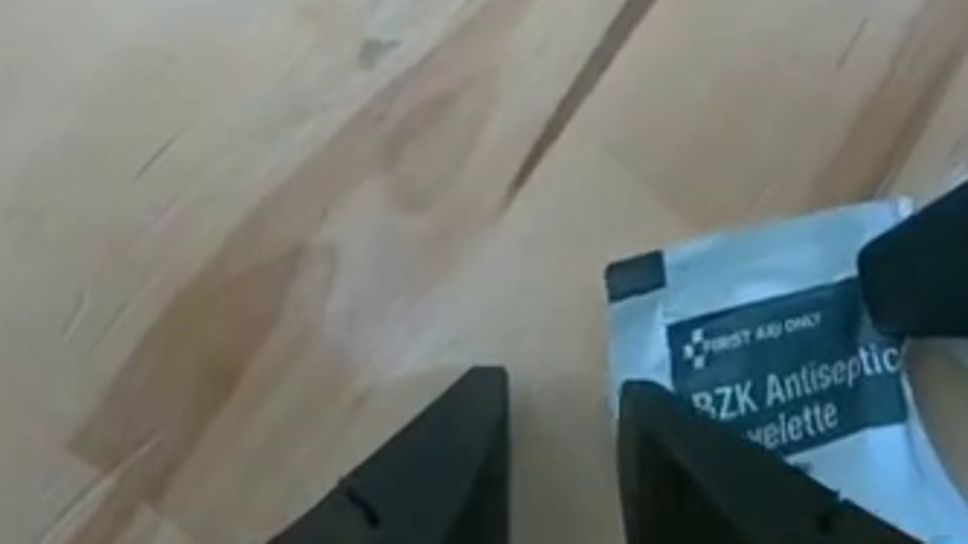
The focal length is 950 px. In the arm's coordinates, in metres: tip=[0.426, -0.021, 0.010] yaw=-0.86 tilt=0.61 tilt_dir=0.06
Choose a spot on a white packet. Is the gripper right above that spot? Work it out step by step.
White packet: pixel (742, 330)
Going straight down, the gripper lands at: (547, 415)
Error right in the image: about 0.027 m
Error up in the image: about 0.010 m
Image right, in the arm's axes = (cos(yaw), sin(yaw)) = (cos(-0.86), sin(-0.86)) = (0.652, -0.758)
Image up, in the arm's axes = (-sin(yaw), cos(yaw)) = (0.758, 0.652)
Move = error right * image right + error up * image up = 0.027 * (0.652, -0.758) + 0.010 * (0.758, 0.652) = (0.025, -0.014) m
Target = tip + move = (0.426, -0.021) + (0.025, -0.014) = (0.451, -0.035) m
Length of the move = sqrt(0.025^2 + (-0.014)^2) = 0.029 m
Lined up (within 0.02 m)? 0.029 >= 0.02, so no
